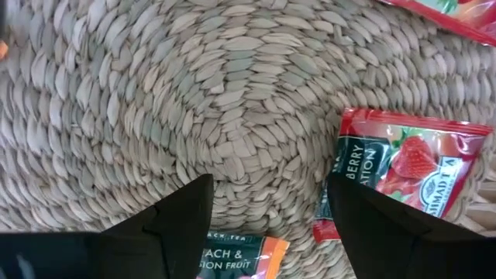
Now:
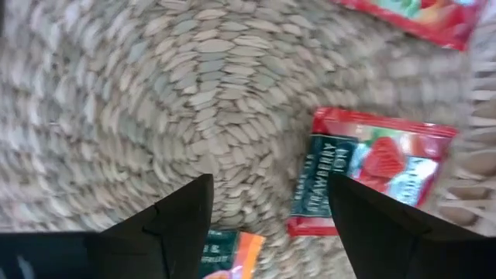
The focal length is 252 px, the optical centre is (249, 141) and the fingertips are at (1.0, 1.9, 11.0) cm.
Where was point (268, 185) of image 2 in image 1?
[294, 188]
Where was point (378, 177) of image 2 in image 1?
[407, 178]
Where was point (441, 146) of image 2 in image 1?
[475, 144]
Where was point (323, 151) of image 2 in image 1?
[351, 153]
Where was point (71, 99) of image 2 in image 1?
[94, 100]
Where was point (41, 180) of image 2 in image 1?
[61, 184]
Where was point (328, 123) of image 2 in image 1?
[357, 124]
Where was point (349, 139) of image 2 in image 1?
[378, 140]
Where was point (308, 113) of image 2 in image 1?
[337, 113]
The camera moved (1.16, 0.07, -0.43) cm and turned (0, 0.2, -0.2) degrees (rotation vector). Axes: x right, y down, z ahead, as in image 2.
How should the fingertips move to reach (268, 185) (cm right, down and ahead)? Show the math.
Same point in image 1: (294, 188)
Lens distortion: small
Corrected for the turn = (294, 188) rotated by (0, -0.2, 0.2) degrees = (293, 188)
Parallax in x = 293 − 268 = 25 px
Pixels from centre = 293 − 249 = 44 px
Depth = (focal length × move right − pixels from centre × move ahead) ÷ parallax = (252 × 1.16 − 44 × (-0.43)) ÷ 25 = (292.32 − (-18.92)) ÷ 25 = 311.24 ÷ 25 = 12.4 cm
Right of the camera = (x − centre x) × depth ÷ focal length = (268 − 249) × 12.4 ÷ 252 = 0.9 cm
Down from the camera = (y − centre y) × depth ÷ focal length = (185 − 141) × 12.4 ÷ 252 = 2.2 cm
Offset = (right, down, depth) − fingertips = (0.9, 2.2, 12.4) − (1.0, 1.9, 11.0) = (-0.1, 0.3, 1.4) cm
Would closing now pinch that exact spot? maybe
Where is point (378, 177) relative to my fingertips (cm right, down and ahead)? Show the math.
Same point in image 1: (407, 178)
Lens distortion: small
Corrected for the turn = (407, 178) rotated by (0, -0.2, 0.2) degrees = (406, 178)
Parallax in x = 406 − 378 = 28 px
Pixels from centre = 406 − 249 = 157 px
Depth = (focal length × move right − pixels from centre × move ahead) ÷ parallax = (252 × 1.16 − 157 × (-0.43)) ÷ 28 = (292.32 − (-67.51)) ÷ 28 = 359.83 ÷ 28 = 12.9 cm
Right of the camera = (x − centre x) × depth ÷ focal length = (378 − 249) × 12.9 ÷ 252 = 6.6 cm
Down from the camera = (y − centre y) × depth ÷ focal length = (177 − 141) × 12.9 ÷ 252 = 1.8 cm
Offset = (right, down, depth) − fingertips = (6.6, 1.8, 12.9) − (1.0, 1.9, 11.0) = (5.6, -0.1, 1.9) cm
Would closing now pinch that exact spot? no
